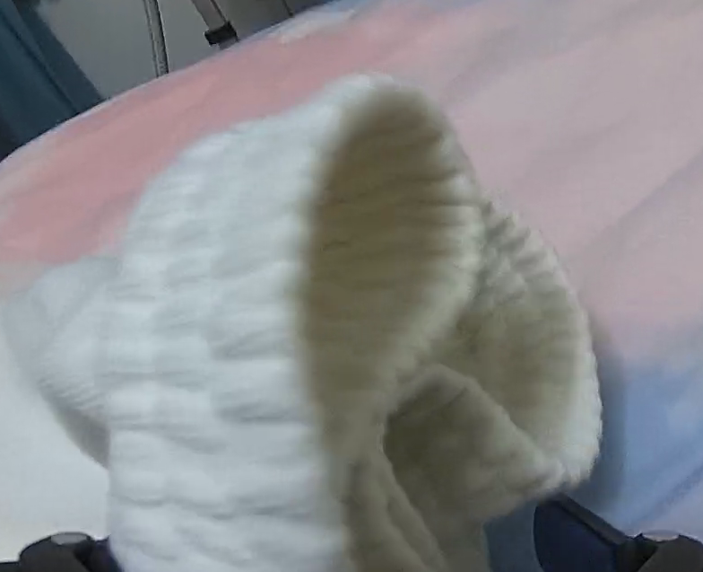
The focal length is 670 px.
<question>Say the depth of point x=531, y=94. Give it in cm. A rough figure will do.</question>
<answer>Roughly 30 centimetres.</answer>
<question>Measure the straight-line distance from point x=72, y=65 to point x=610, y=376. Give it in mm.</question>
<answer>Roughly 1947 millimetres.</answer>
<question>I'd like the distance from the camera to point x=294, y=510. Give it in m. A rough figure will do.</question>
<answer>Roughly 0.08 metres.</answer>
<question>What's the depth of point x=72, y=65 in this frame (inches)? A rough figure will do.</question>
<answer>Roughly 70 inches.</answer>
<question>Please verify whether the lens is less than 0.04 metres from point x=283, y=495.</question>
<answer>No.</answer>
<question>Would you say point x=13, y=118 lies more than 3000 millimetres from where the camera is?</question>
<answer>No.</answer>
